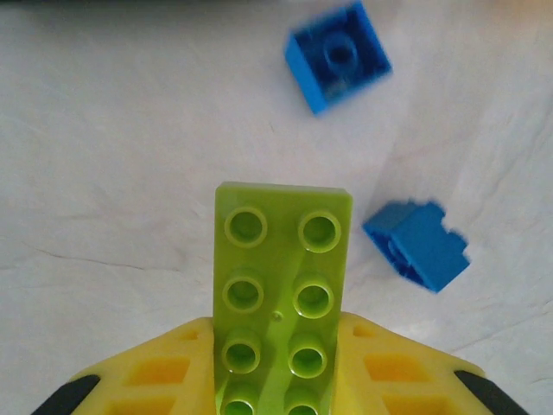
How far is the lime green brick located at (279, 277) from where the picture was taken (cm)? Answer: Approximately 7.8 centimetres.
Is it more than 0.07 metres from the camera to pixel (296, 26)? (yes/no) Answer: Yes.
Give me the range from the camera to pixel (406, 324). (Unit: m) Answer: Approximately 0.164 metres.
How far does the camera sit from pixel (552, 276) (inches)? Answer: Approximately 6.8 inches.
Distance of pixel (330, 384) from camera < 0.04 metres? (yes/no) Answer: No.
